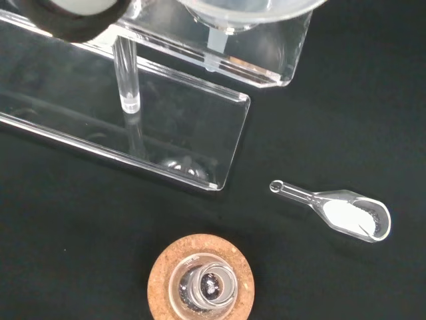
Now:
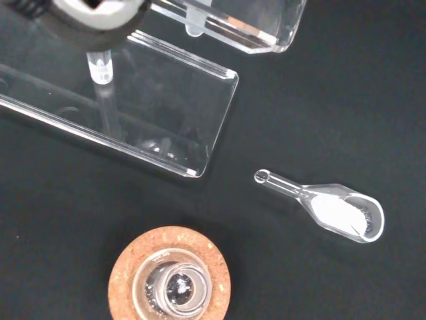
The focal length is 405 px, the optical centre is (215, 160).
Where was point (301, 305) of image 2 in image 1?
[319, 300]
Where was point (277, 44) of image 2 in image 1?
[281, 80]
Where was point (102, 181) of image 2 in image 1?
[135, 198]
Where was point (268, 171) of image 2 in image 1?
[282, 181]
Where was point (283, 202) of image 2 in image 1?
[296, 208]
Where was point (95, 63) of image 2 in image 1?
[125, 96]
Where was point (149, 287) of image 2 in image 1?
[183, 287]
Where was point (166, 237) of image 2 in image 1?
[195, 244]
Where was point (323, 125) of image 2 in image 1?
[329, 137]
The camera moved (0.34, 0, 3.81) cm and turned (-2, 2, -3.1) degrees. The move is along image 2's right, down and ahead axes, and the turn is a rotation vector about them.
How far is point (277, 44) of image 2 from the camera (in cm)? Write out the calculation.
Match in image 1: (281, 80)
Lens distortion: small
With the camera's turn undone = (281, 80) rotated by (2, -2, 3.1) degrees = (272, 69)
Parallax in y = 69 - 44 = 25 px
Pixels from centre = 69 - 160 = -91 px
Depth = (focal length * move down - pixels from centre * move ahead) / parallax = (405 * 0 - (-91) * 3.81) / 25 = (0 - (-346.71)) / 25 = 346.71 / 25 = 13.9 cm
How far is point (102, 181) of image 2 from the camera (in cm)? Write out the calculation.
Match in image 1: (135, 198)
Lens distortion: small
With the camera's turn undone = (135, 198) rotated by (2, -2, 3.1) degrees = (119, 179)
Parallax in x = 119 - 102 = 17 px
Pixels from centre = 119 - 215 = -96 px
Depth = (focal length * move right - pixels from centre * move ahead) / parallax = (405 * 0.34 - (-96) * 3.81) / 17 = (137.7 - (-365.76)) / 17 = 503.46 / 17 = 29.6 cm
